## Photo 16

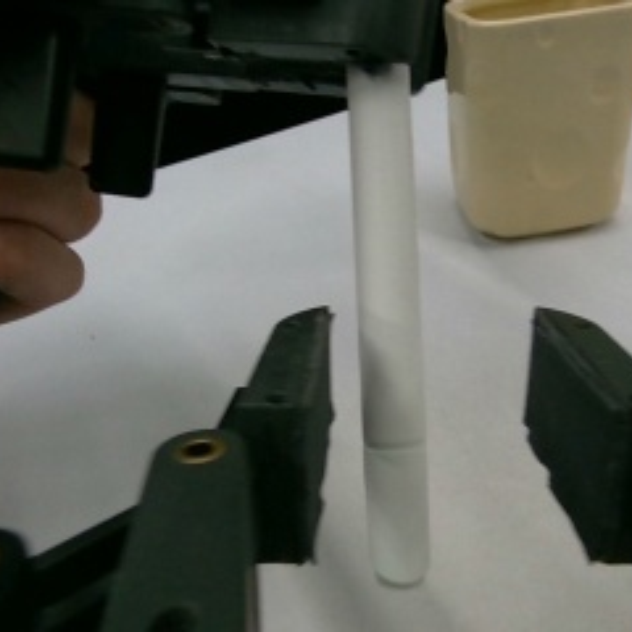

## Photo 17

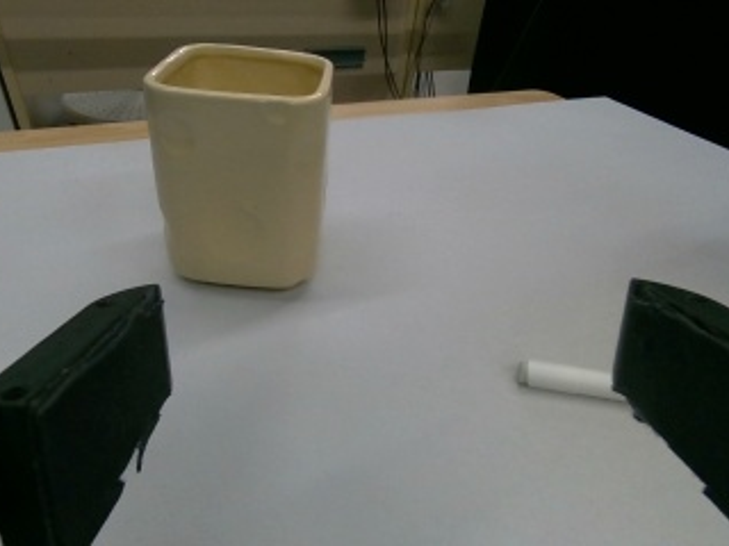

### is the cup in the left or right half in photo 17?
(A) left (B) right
A

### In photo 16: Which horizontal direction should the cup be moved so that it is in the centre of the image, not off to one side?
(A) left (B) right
A

